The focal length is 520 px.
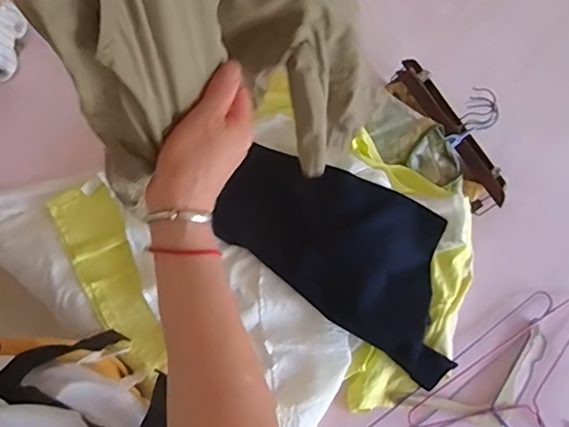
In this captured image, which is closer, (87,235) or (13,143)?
(87,235)

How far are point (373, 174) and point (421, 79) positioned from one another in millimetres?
228

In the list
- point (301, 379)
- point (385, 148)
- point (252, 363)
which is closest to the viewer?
point (252, 363)

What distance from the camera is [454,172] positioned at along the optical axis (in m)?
0.948

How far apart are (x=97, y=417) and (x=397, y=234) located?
584 millimetres

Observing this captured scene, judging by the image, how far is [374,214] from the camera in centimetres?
88.2

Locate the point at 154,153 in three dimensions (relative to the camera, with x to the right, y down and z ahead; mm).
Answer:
(-91, -42, 363)

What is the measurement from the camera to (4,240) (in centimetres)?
94.3

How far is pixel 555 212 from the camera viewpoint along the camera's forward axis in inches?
39.22

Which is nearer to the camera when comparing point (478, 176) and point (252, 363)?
point (252, 363)

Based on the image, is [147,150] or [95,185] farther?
[95,185]

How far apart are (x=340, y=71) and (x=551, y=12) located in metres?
0.821

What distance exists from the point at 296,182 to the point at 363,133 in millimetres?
142

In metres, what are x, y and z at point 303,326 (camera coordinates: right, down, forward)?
(0.033, 0.191, 0.879)

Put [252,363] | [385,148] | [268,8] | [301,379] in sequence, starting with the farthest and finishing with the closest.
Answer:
[385,148] > [301,379] > [268,8] > [252,363]

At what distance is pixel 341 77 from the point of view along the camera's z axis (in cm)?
54.9

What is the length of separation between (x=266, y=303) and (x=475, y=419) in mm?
416

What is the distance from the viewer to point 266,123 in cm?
93.5

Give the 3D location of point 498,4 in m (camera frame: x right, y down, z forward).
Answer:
(0.454, -0.445, 1.111)

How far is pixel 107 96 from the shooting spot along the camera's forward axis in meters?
0.326

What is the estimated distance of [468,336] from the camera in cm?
95.0

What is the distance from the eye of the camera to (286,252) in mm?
894

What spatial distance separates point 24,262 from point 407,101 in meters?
0.772
